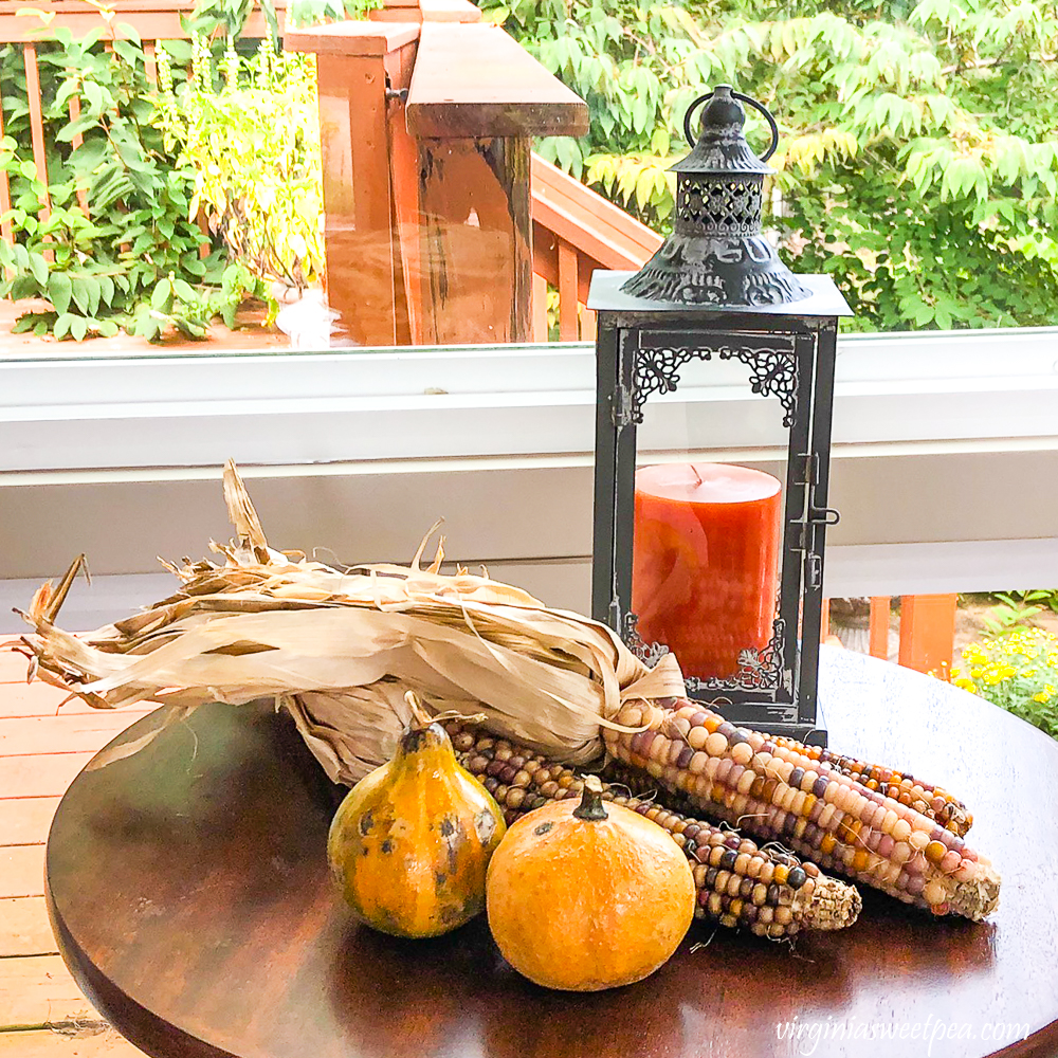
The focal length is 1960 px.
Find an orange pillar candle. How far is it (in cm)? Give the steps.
Location: (706, 561)
Opposite edges: (704, 463), (708, 675)
Size in the image = sqrt((708 - 704)^2 + (675 - 463)^2) = 212 px
Actual size ≈ 11.0 cm
Distance = focal length * actual size / size in the image = 1960 * 11.0 / 212 = 101.7 cm
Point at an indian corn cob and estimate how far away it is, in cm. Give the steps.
Location: (705, 845)
Opposite edges: (448, 728), (847, 925)
Size in the image = sqrt((847 - 448)^2 + (925 - 728)^2) = 445 px
Actual size ≈ 19.9 cm
Distance = focal length * actual size / size in the image = 1960 * 19.9 / 445 = 87.6 cm
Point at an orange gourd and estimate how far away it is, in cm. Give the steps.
Location: (416, 838)
Opposite edges: (403, 935), (414, 696)
Size in the image = sqrt((414 - 403)^2 + (935 - 696)^2) = 239 px
Actual size ≈ 10.5 cm
Distance = focal length * actual size / size in the image = 1960 * 10.5 / 239 = 86.1 cm
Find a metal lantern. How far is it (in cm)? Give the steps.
Location: (779, 365)
Opposite edges: (710, 95), (731, 719)
Size in the image = sqrt((731 - 710)^2 + (719 - 95)^2) = 624 px
Actual size ≈ 31.9 cm
Distance = focal length * actual size / size in the image = 1960 * 31.9 / 624 = 100.2 cm
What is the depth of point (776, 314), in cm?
96.4
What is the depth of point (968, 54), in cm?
145.0
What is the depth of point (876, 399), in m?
1.415
